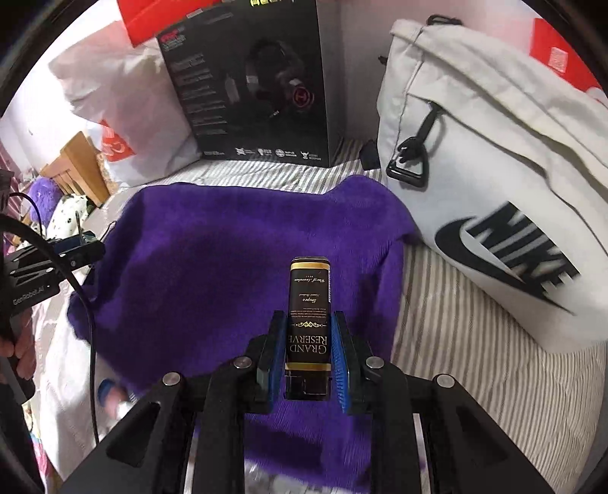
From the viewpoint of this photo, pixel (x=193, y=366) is 163 mm away.
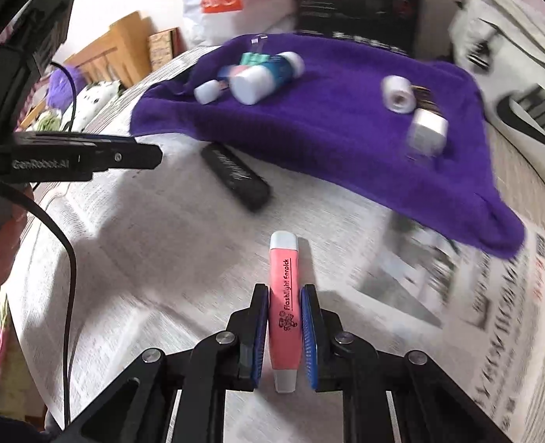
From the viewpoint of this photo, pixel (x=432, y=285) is 121 mm away.
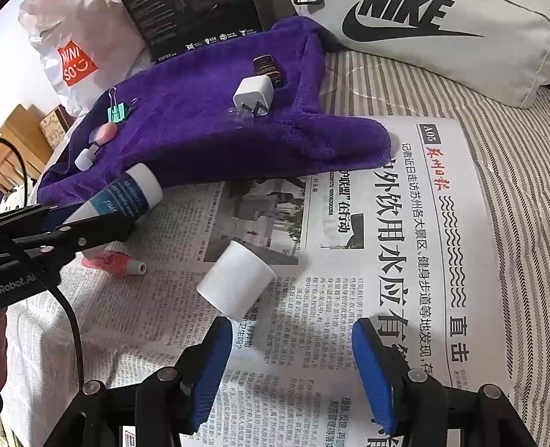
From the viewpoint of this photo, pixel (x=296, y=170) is 171 mm away.
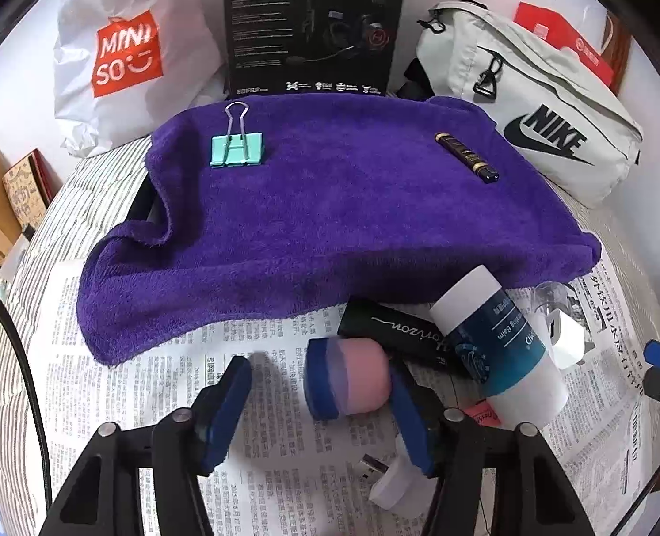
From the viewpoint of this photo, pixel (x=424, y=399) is 81 mm away.
